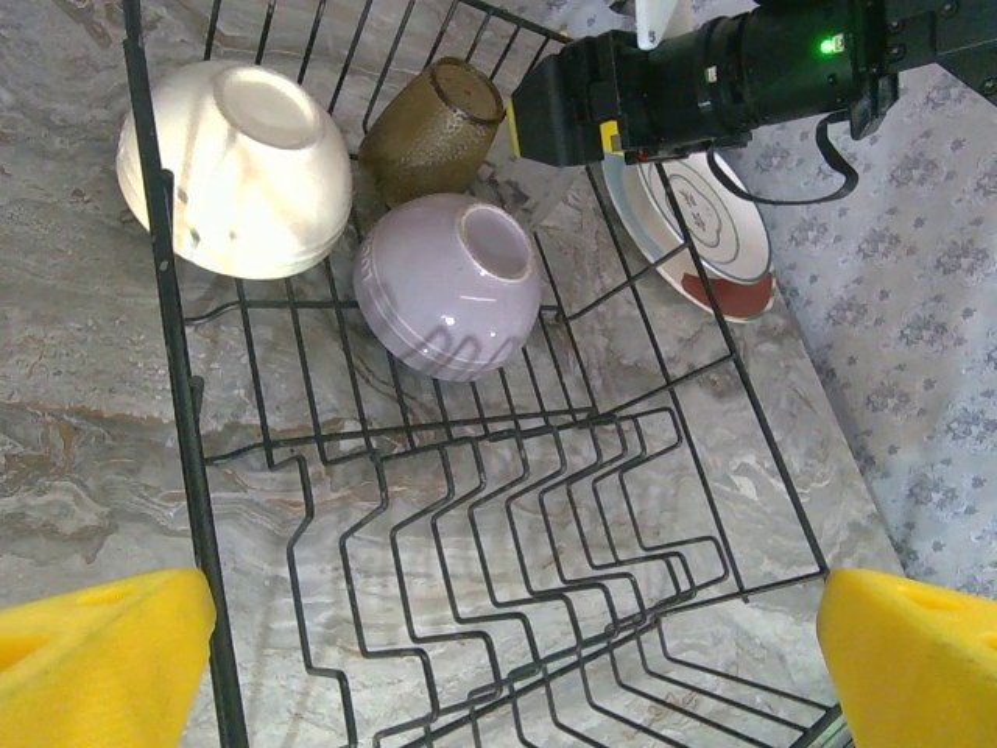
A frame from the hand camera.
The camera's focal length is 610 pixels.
Query: Where would you grab the cream bowl at (x=254, y=155), its right or left side, to pull it in toward the middle of the image?
Result: right
Query: Which side edge of the image, right or left, would the cream bowl at (x=254, y=155) reach if pushed sideways along the longest route out?
Result: right
